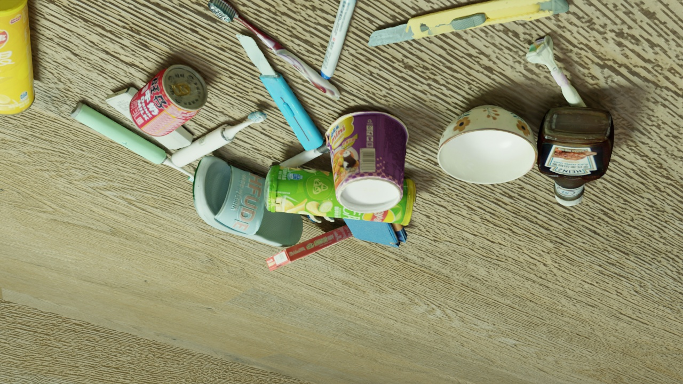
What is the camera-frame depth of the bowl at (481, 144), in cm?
58.9
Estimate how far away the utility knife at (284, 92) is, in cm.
61.9
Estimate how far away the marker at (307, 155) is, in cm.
72.7
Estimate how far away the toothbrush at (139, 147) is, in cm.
77.6
